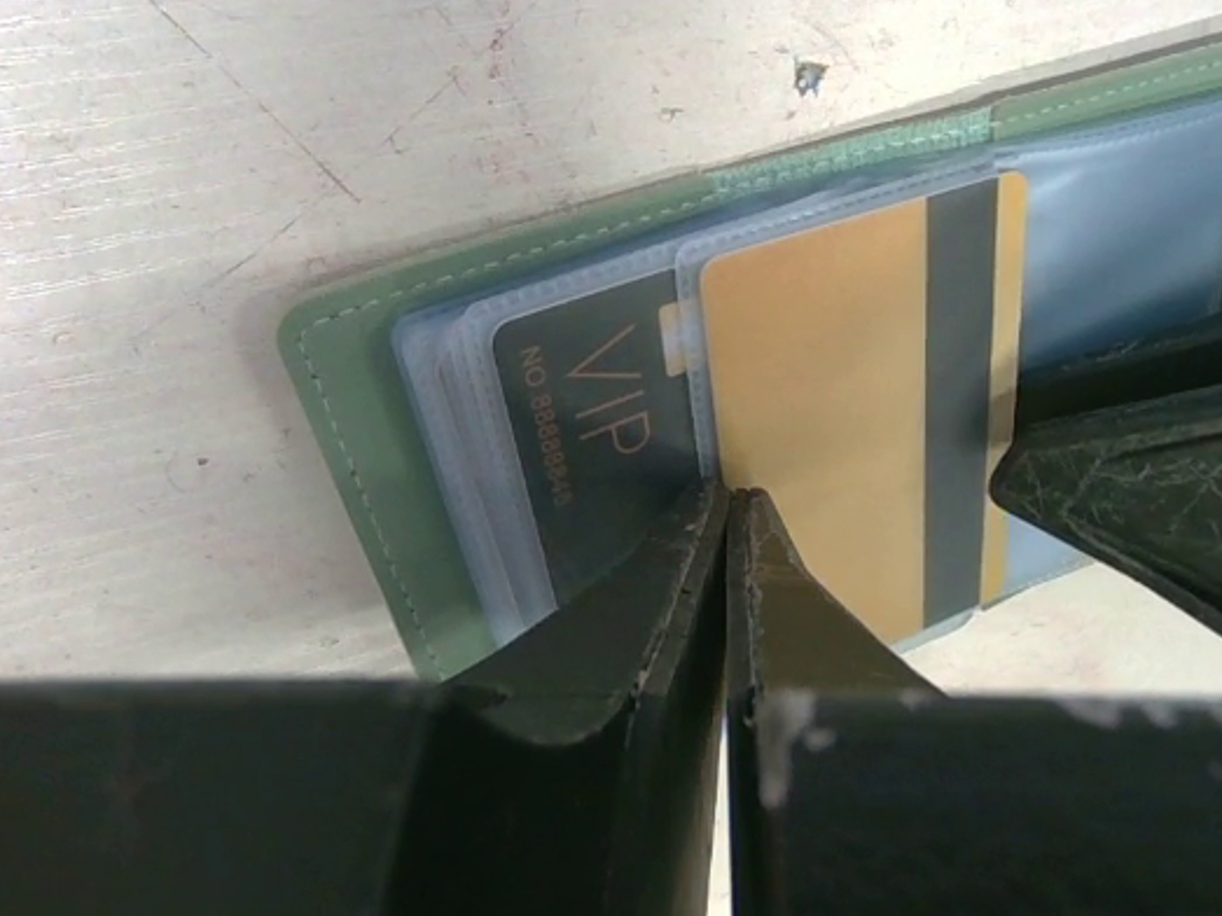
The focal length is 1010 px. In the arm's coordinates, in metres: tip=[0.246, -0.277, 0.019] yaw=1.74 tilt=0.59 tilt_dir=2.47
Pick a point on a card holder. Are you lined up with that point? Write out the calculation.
Card holder: at (349, 428)
Where the gripper would land: (691, 458)
Error right in the image ~ -0.048 m
Error up in the image ~ 0.020 m
Image right, in the arm's axes = (cos(yaw), sin(yaw)) = (cos(1.74), sin(1.74)) = (-0.168, 0.986)
Image up, in the arm's axes = (-sin(yaw), cos(yaw)) = (-0.986, -0.168)
Move = error right * image right + error up * image up = -0.048 * (-0.168, 0.986) + 0.020 * (-0.986, -0.168) = (-0.012, -0.051) m
Goal = tip + move = (0.246, -0.277) + (-0.012, -0.051) = (0.234, -0.328) m
Distance to move = sqrt((-0.012)**2 + (-0.051)**2) = 0.052 m
Lined up (within 0.02 m)? 0.052 >= 0.02, so no
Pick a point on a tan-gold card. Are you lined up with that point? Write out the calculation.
Tan-gold card: at (837, 389)
Where the gripper would land: (691, 458)
Error right in the image ~ 0.019 m
Error up in the image ~ 0.013 m
Image right, in the arm's axes = (cos(yaw), sin(yaw)) = (cos(1.74), sin(1.74)) = (-0.168, 0.986)
Image up, in the arm's axes = (-sin(yaw), cos(yaw)) = (-0.986, -0.168)
Move = error right * image right + error up * image up = 0.019 * (-0.168, 0.986) + 0.013 * (-0.986, -0.168) = (-0.016, 0.017) m
Goal = tip + move = (0.246, -0.277) + (-0.016, 0.017) = (0.230, -0.260) m
Distance to move = sqrt((-0.016)**2 + 0.017**2) = 0.023 m
Lined up (within 0.02 m)? 0.023 >= 0.02, so no
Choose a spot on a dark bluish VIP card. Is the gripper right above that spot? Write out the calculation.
Dark bluish VIP card: at (580, 428)
Where the gripper would land: (691, 458)
Error right in the image ~ -0.020 m
Error up in the image ~ 0.016 m
Image right, in the arm's axes = (cos(yaw), sin(yaw)) = (cos(1.74), sin(1.74)) = (-0.168, 0.986)
Image up, in the arm's axes = (-sin(yaw), cos(yaw)) = (-0.986, -0.168)
Move = error right * image right + error up * image up = -0.020 * (-0.168, 0.986) + 0.016 * (-0.986, -0.168) = (-0.012, -0.022) m
Goal = tip + move = (0.246, -0.277) + (-0.012, -0.022) = (0.234, -0.299) m
Distance to move = sqrt((-0.012)**2 + (-0.022)**2) = 0.025 m
Lined up (within 0.02 m)? 0.025 >= 0.02, so no
